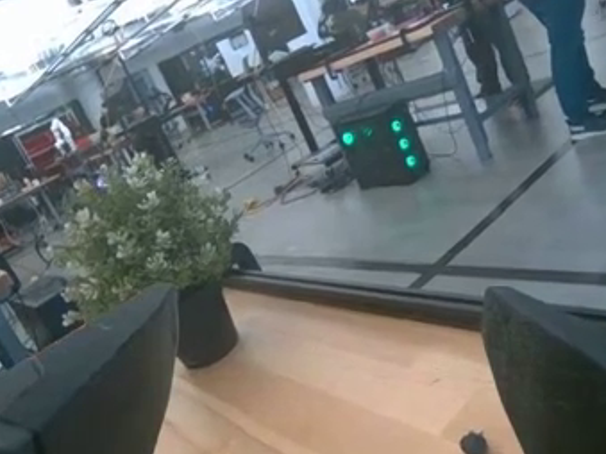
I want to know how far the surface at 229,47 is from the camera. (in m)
That's 4.099m.

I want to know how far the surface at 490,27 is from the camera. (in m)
That's 3.374m.

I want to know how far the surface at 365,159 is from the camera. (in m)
That's 3.506m.

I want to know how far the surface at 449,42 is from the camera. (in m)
That's 3.074m.

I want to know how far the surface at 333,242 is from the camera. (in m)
That's 3.247m.

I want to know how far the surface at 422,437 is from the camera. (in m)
That's 0.359m.

